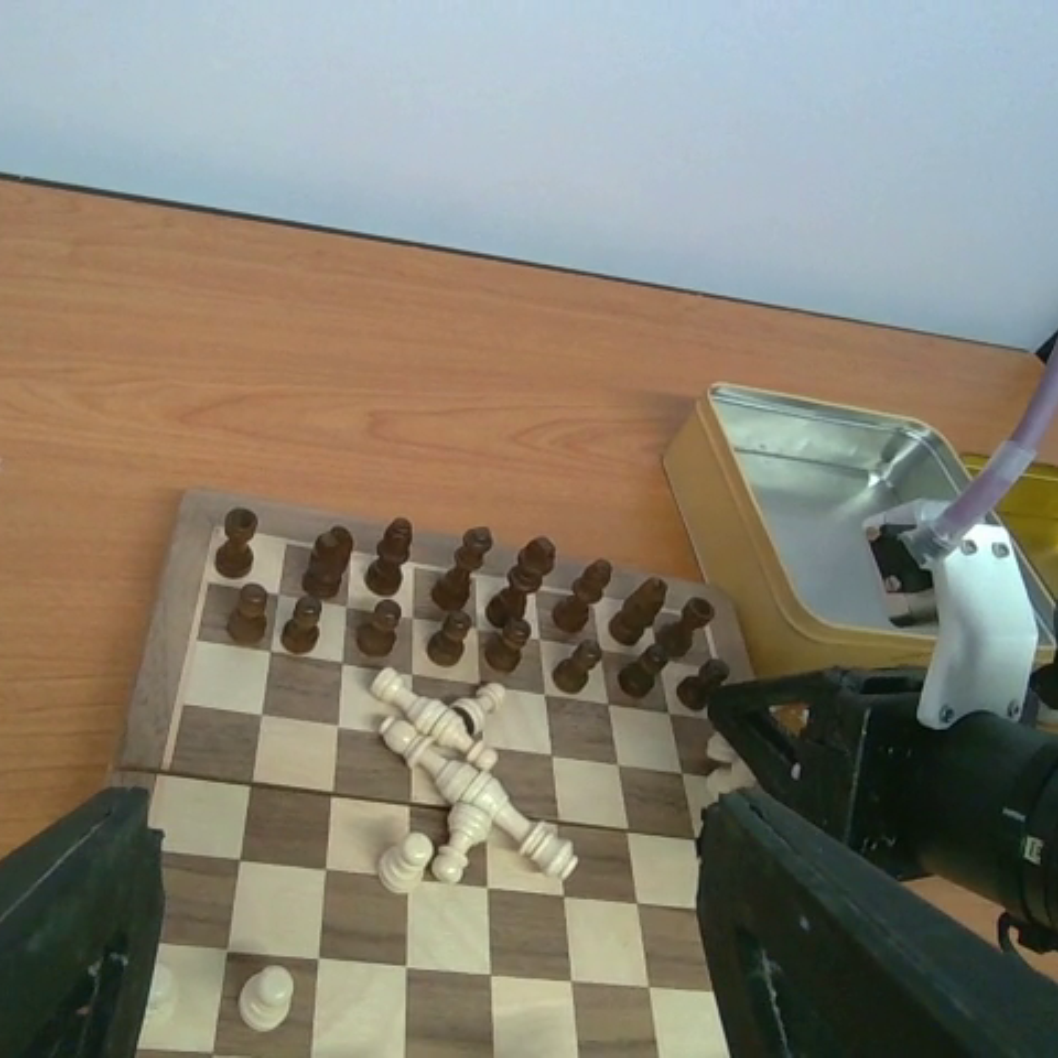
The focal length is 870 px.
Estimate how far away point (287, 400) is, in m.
0.50
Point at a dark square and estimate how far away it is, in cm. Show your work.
Position in the image: (287, 821)
Endpoints: (248, 822), (327, 832)
Apparent size = √((327 − 248)² + (832 − 822)²) = 80 px
True size ≈ 2.9 cm
Distance = focal length × true size / apparent size = 870 × 2.9 / 80 = 31.5 cm
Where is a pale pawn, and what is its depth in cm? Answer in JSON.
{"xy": [263, 1003], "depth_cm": 26.5}
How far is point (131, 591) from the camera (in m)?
0.39
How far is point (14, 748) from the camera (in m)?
0.33
